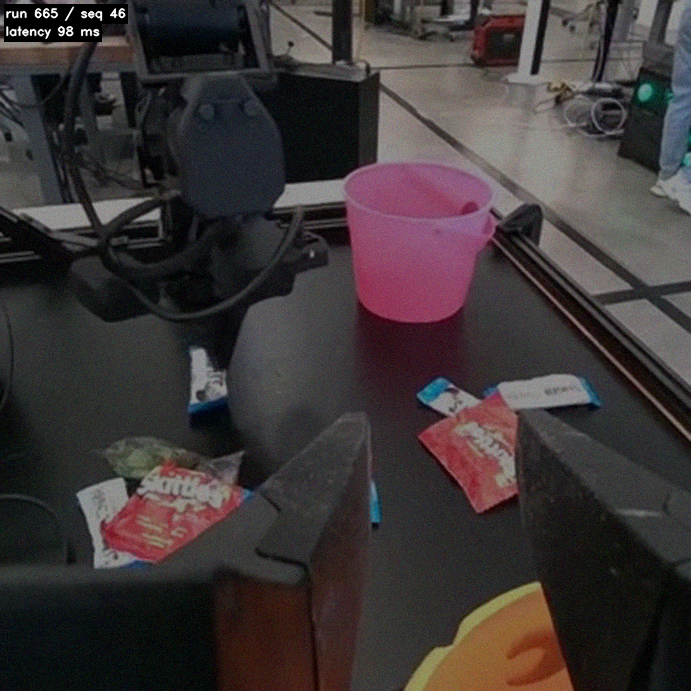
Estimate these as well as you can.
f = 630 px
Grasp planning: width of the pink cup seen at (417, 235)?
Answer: That'd be about 12.7 centimeters.
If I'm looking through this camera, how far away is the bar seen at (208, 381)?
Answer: That's 51.2 centimeters.
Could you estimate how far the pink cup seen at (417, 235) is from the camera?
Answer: It's 54.2 centimeters away.
